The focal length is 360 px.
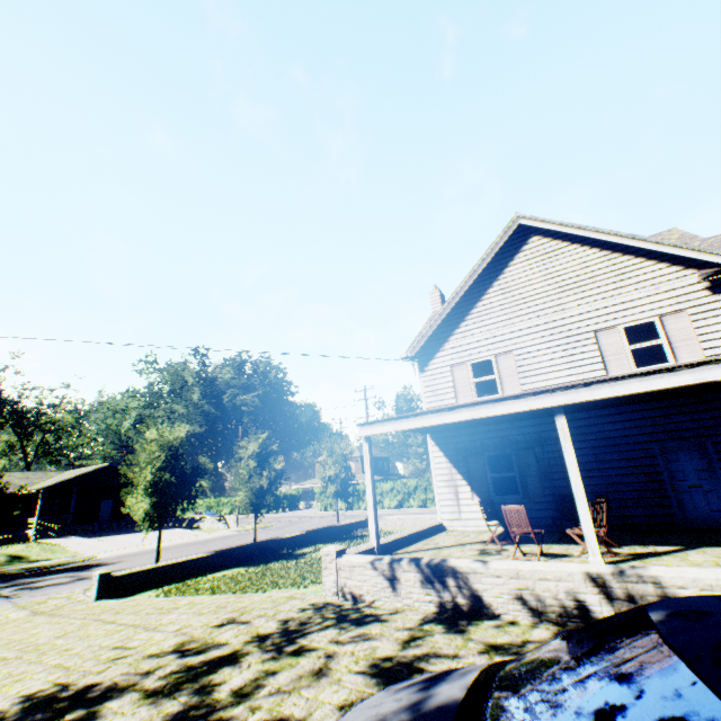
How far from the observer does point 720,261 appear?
10.4m

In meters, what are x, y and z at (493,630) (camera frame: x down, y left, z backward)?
(4.25, -2.10, -5.67)

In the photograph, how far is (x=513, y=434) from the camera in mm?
12742

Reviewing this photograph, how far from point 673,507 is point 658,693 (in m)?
11.8

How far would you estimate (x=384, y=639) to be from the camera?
566cm

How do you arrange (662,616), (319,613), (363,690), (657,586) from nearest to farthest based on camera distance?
(662,616)
(363,690)
(657,586)
(319,613)

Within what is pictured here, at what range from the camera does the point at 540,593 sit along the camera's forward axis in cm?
592

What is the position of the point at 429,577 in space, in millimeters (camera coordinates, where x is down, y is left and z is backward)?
(4162, -1330, -6918)

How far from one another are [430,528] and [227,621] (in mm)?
7479

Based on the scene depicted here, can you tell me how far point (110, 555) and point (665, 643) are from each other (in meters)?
31.3

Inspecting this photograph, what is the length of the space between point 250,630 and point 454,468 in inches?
356

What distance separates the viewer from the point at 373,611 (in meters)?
6.95

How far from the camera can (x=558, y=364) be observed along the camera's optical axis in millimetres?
12477

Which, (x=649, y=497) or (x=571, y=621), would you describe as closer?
(x=571, y=621)

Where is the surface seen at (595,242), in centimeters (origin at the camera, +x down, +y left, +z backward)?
(-415, -829, -1272)

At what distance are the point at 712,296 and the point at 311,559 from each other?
18099mm

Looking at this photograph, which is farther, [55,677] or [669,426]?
[669,426]

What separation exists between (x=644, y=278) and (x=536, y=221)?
4.14 meters

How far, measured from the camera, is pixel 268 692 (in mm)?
4434

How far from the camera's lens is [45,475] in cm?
3934

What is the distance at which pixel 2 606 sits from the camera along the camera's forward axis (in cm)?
1341

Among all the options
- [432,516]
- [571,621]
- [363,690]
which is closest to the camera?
[363,690]

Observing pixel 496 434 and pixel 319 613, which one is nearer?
pixel 319 613
